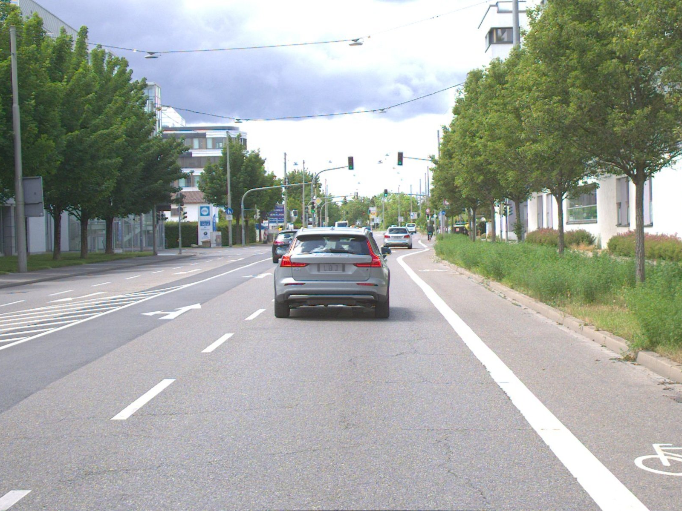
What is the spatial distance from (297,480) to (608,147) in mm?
18730

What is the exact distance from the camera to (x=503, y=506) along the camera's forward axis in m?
7.84

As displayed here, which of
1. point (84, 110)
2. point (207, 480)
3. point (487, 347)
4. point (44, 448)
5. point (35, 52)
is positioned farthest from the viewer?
point (84, 110)

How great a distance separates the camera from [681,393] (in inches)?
513

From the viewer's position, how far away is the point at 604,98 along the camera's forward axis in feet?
81.5

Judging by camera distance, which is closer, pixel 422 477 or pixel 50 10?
pixel 422 477

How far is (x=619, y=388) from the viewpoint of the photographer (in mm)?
13404

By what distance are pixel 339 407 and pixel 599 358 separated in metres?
5.27

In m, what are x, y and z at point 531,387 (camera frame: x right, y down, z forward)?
(1.77, 1.22, 13.54)

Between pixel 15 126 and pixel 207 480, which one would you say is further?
pixel 15 126

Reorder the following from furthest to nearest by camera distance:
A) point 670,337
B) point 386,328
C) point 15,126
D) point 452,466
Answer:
point 15,126 → point 386,328 → point 670,337 → point 452,466

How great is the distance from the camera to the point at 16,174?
203 ft

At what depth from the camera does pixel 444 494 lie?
326 inches

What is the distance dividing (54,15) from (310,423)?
61.2m

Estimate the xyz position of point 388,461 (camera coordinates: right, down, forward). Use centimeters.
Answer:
(30, 130, 925)

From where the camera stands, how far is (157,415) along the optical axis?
11571 millimetres

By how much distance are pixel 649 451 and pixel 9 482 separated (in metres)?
4.18

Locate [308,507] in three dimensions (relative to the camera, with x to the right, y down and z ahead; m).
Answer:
(-0.17, 1.33, 7.75)

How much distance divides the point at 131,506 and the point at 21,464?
1668 millimetres

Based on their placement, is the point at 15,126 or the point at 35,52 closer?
the point at 15,126

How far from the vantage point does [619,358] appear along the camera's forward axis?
1625 centimetres

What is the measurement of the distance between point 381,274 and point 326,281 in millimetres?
847

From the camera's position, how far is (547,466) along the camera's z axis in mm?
9037
